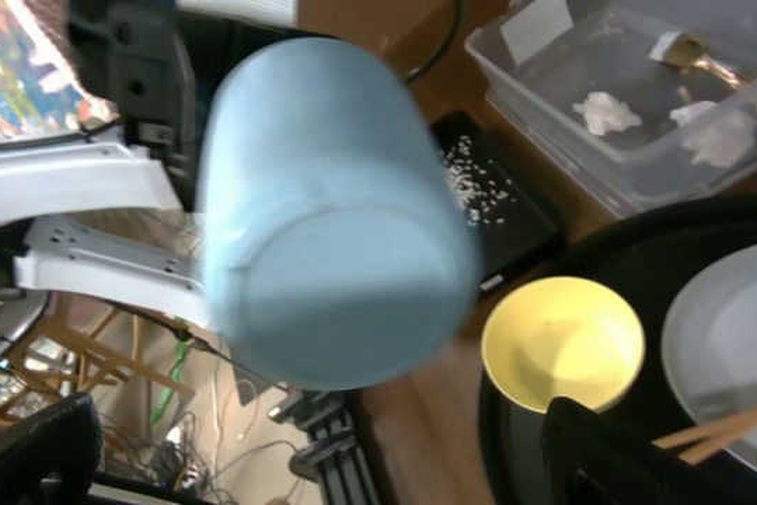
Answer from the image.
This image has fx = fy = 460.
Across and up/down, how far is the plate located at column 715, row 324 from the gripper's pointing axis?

Right: 30.9 cm, down: 12.5 cm.

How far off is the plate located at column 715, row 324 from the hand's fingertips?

40.2 cm.

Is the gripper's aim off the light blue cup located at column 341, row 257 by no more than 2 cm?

No.

